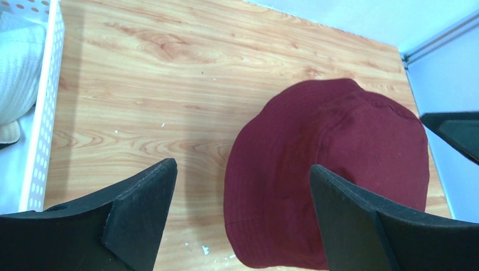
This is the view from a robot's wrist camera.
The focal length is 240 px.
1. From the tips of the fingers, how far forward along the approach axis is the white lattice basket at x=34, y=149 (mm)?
51 millimetres from the fingertips.
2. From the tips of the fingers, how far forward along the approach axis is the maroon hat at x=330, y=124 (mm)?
63 millimetres from the fingertips.
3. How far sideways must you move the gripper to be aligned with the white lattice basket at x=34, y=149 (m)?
Just about 0.197 metres to the left.
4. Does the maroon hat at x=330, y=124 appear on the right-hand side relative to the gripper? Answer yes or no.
Yes
